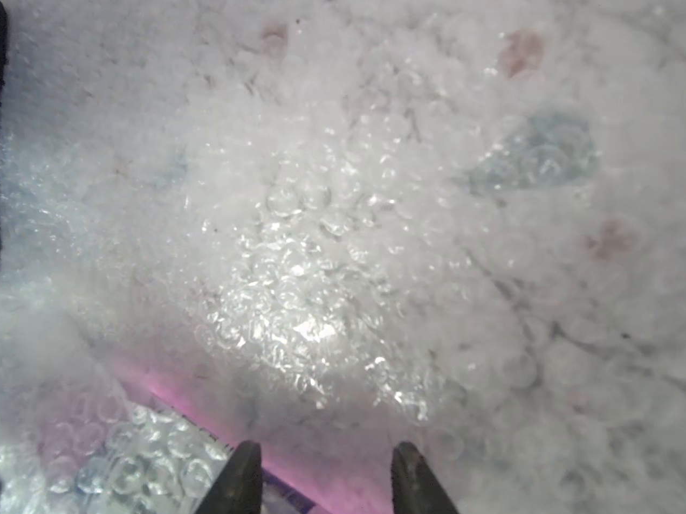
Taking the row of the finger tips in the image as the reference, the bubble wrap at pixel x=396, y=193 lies above it.
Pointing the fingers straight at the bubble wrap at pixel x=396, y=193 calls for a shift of 0.021 m to the right and 0.055 m up.
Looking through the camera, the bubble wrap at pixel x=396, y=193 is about 0.111 m away.
